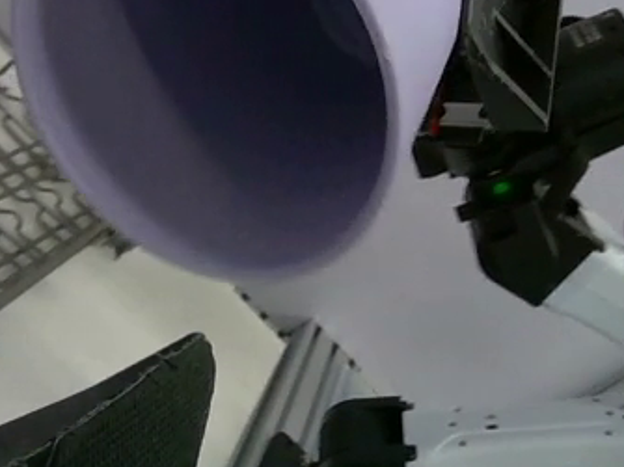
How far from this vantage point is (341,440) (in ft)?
1.765

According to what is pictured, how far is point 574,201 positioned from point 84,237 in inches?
15.40

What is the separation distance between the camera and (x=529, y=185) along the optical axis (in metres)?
0.390

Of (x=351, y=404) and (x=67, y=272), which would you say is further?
(x=67, y=272)

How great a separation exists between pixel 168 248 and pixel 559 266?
0.989 ft

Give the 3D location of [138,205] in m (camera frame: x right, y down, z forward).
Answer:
(-0.039, -0.006, 0.175)

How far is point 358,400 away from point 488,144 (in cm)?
26.6

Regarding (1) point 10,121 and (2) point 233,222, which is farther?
(1) point 10,121

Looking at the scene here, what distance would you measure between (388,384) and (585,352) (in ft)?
0.793

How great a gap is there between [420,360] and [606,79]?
56.5 centimetres

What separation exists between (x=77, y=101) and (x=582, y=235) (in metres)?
0.314

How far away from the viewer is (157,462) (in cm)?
12.2

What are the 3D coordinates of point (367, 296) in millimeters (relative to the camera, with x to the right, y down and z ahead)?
(66, 73, 844)

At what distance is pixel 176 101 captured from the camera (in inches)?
7.78

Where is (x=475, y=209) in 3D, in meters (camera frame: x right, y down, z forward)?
(0.093, -0.014, 0.408)

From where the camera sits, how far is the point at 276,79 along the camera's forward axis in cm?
22.8

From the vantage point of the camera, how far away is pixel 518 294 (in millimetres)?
422

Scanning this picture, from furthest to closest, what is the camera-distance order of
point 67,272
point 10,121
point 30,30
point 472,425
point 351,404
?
point 10,121 > point 67,272 > point 351,404 > point 472,425 > point 30,30

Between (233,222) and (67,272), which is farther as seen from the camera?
(67,272)

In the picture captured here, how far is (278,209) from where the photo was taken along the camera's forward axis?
0.597 feet

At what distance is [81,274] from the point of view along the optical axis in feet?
2.062

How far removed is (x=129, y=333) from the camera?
626 mm

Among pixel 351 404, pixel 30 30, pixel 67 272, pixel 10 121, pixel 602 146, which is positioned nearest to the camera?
pixel 30 30
